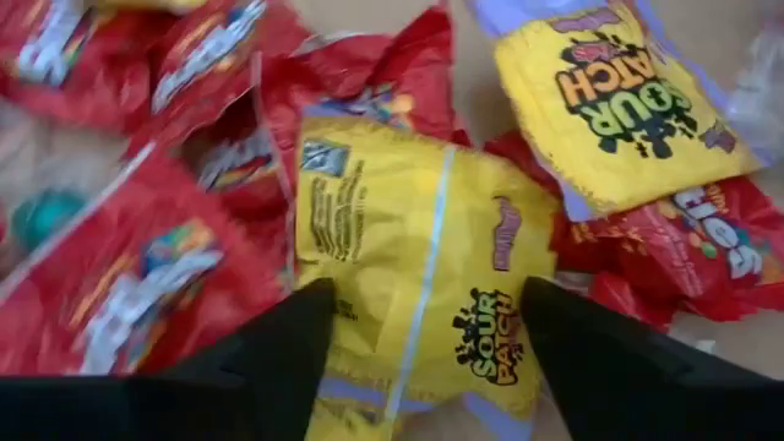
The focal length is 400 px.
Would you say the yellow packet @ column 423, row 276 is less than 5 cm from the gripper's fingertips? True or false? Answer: True.
